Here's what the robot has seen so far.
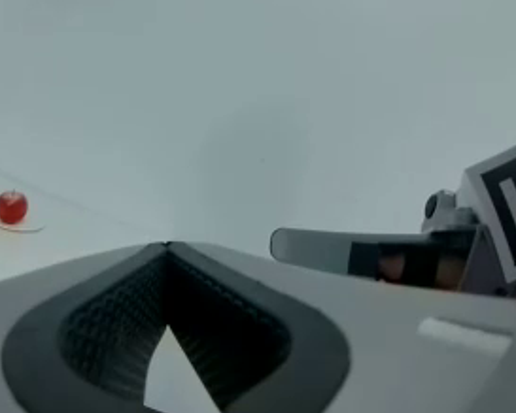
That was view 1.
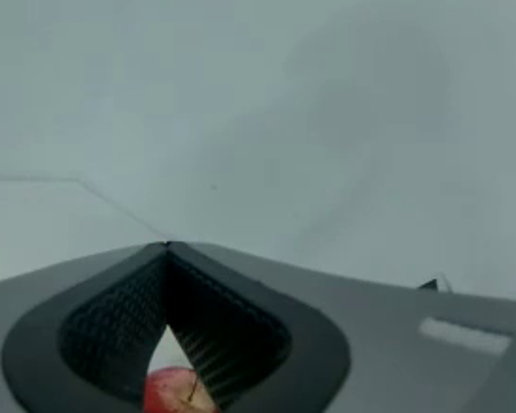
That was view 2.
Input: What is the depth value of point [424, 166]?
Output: 527mm
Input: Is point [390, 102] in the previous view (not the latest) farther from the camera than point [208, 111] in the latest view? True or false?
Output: True
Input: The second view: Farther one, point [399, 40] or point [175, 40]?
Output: Point [175, 40]
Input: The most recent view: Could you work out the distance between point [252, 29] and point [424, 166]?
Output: 450mm
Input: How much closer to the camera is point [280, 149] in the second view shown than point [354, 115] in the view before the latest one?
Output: 302mm
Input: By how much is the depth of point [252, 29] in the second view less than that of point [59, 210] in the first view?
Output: 213mm
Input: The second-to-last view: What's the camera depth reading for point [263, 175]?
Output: 899mm
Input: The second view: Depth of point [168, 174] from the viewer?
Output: 654mm
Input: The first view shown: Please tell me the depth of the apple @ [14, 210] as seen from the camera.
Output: 533mm
